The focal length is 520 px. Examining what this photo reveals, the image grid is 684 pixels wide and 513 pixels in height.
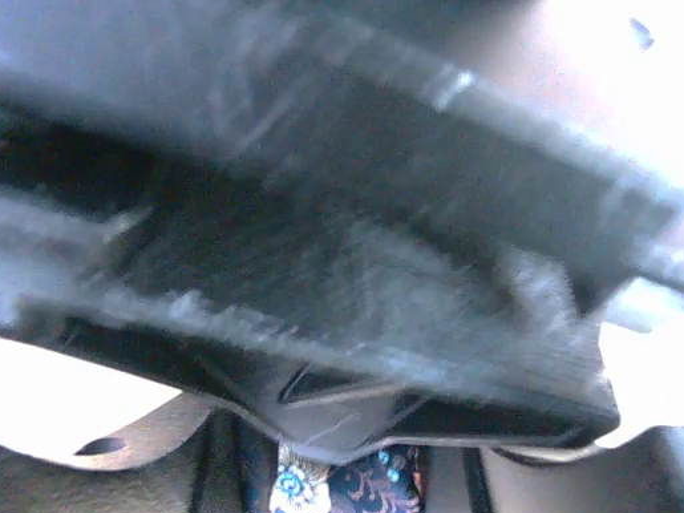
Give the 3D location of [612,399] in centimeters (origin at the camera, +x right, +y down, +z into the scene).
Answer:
(3.0, 1.6, 5.7)

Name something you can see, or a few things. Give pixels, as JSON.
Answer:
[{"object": "roll", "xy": [326, 489]}]

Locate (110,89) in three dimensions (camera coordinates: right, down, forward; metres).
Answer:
(-0.012, -0.009, 0.027)

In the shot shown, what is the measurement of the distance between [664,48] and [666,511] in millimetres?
131

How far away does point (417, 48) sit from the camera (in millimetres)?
29

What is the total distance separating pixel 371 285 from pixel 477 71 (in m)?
0.024

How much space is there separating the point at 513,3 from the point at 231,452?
68 mm

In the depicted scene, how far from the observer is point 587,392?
2.16 inches

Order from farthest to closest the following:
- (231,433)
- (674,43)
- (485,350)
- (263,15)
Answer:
(674,43)
(231,433)
(485,350)
(263,15)

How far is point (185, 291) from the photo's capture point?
0.137 feet

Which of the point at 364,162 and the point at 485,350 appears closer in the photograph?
the point at 364,162

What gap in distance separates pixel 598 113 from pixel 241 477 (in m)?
0.075

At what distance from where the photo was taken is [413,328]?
0.163 feet

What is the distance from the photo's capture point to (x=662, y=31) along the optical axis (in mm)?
126

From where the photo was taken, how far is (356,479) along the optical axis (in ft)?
0.376

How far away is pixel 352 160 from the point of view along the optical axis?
0.102 feet

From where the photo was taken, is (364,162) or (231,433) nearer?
(364,162)

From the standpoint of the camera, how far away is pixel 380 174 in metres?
0.032
